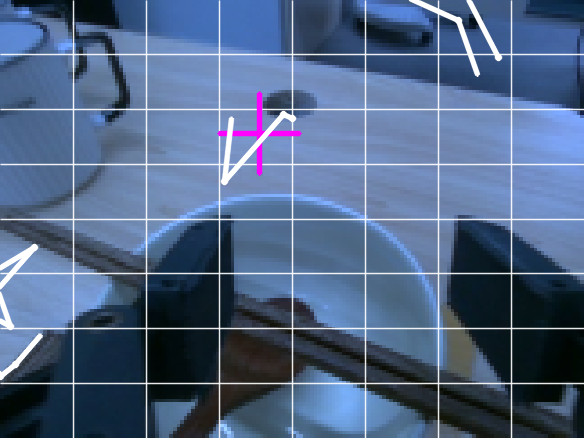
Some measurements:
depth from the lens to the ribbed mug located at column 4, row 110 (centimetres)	22.6
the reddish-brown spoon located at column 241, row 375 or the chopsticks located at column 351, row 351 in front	chopsticks
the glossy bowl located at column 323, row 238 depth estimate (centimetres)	17.8
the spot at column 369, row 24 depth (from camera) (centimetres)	190.2
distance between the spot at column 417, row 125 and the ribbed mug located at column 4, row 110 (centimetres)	28.6
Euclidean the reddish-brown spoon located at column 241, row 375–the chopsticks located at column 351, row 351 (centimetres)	6.6
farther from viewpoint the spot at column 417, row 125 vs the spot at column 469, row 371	spot at column 417, row 125
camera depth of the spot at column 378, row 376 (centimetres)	9.1
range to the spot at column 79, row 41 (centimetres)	27.1
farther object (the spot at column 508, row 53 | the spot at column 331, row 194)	spot at column 508, row 53
